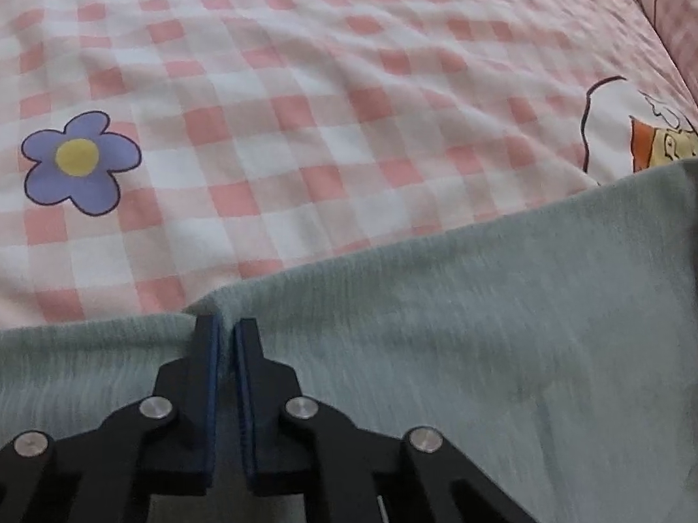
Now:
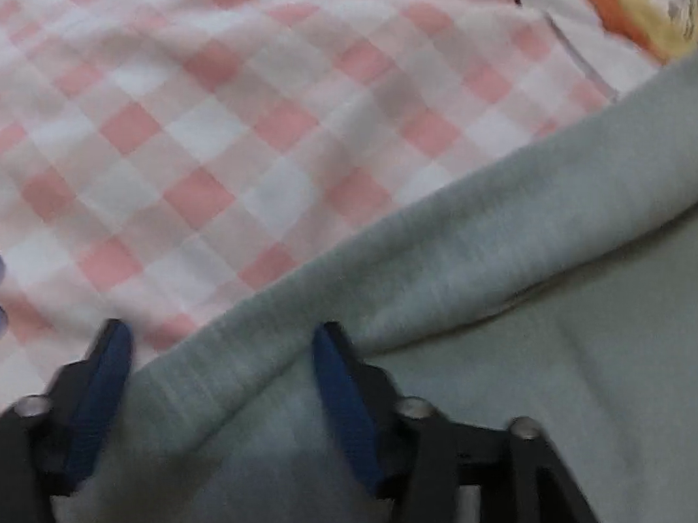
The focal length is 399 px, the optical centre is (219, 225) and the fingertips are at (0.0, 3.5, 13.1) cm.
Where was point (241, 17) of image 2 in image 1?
[402, 83]
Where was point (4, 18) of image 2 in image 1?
out of view
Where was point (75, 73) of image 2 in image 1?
[261, 52]
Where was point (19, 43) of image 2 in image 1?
[210, 8]
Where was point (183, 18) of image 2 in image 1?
[359, 61]
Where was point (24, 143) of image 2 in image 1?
[201, 79]
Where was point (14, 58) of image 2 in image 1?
[207, 16]
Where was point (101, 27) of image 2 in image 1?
[294, 31]
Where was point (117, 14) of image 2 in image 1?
[308, 30]
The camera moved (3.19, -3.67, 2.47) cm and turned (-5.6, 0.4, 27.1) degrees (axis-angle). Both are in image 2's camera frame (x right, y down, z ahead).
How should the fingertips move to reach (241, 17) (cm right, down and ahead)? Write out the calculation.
Same point in image 1: (402, 83)
Lens distortion: too large to triangulate
Estimated depth ≈ 13.6 cm
Right of the camera ≈ 0.9 cm
Down from the camera ≈ -7.9 cm
Offset = (right, down, depth) - fingertips = (0.9, -7.9, 13.6) - (0.0, 3.5, 13.1) = (0.9, -11.4, 0.5) cm
If I closed now, would that point be between the fingertips? no
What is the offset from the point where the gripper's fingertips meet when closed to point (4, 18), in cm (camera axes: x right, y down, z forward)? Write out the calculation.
Same point in image 1: out of view, so can't triangulate
Estimated depth ≈ 17.5 cm
Right of the camera ≈ -11.8 cm
Down from the camera ≈ -11.4 cm
Offset = (right, down, depth) - fingertips = (-11.8, -11.4, 17.5) - (0.0, 3.5, 13.1) = (-11.8, -14.9, 4.4) cm
If I closed now, would that point be between the fingertips? no
